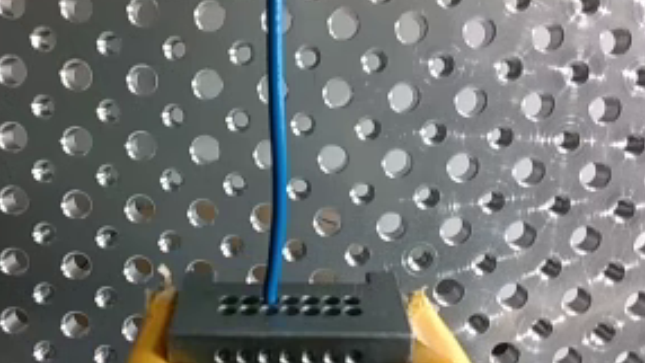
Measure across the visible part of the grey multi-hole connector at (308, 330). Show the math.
True size ≈ 3.9 cm
Opposite edges: (169, 332), (409, 329)
Size in pixels = √((409 - 169)² + (332 - 329)²) = 240 px
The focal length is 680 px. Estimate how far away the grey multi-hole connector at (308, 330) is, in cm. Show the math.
Depth = focal length × true size / size in pixels = 680 × 3.9 / 240 = 11.1 cm
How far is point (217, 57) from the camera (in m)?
0.206
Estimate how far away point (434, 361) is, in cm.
11.4
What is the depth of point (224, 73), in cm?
20.7
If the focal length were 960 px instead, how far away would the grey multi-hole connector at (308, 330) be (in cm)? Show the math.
Depth = focal length × true size / size in pixels = 960 × 3.9 / 240 = 15.6 cm
